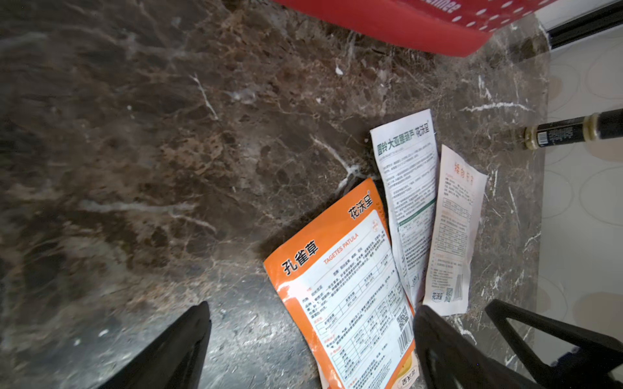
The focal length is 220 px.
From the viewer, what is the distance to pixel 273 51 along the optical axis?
0.475 feet

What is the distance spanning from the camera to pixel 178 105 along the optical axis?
4.65 inches

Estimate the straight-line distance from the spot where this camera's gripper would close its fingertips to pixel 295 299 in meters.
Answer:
0.06

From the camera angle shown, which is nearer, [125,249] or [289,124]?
[125,249]

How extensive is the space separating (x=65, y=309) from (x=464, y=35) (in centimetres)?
32.8

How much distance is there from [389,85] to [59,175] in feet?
0.76

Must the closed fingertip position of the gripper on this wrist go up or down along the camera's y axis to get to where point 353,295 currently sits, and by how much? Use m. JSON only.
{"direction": "down", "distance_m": 0.024}

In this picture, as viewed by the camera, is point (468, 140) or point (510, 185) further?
point (510, 185)

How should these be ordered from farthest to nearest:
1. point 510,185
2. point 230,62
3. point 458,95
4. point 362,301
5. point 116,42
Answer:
point 510,185, point 458,95, point 362,301, point 230,62, point 116,42

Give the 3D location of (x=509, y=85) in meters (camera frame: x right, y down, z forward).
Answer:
(0.319, -0.162, 0.345)

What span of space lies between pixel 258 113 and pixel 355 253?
120 mm

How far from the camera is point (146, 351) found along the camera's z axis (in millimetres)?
69

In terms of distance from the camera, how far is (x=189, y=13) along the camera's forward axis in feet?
0.39

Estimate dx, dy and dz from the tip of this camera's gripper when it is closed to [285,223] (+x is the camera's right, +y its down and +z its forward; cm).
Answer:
(-1.7, -3.1, 5.8)

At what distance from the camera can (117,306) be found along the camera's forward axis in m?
0.11

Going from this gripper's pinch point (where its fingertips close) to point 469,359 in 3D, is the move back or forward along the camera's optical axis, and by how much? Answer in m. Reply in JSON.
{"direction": "back", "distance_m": 0.031}

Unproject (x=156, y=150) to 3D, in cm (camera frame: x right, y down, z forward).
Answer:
(-7.9, -2.1, 11.4)

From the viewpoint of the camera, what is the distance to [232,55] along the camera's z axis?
5.18 inches

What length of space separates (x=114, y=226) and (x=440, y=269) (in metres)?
0.27

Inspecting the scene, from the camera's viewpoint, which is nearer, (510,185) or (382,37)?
(382,37)

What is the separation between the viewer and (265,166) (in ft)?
0.47

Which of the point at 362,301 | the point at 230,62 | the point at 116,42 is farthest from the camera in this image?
the point at 362,301

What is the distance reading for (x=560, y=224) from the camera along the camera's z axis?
46.8cm

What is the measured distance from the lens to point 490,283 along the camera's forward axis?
1.077 feet

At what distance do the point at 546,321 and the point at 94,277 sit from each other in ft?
1.03

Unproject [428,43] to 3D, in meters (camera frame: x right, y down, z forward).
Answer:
(0.106, -0.125, 0.193)

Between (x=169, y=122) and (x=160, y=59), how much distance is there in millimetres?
30
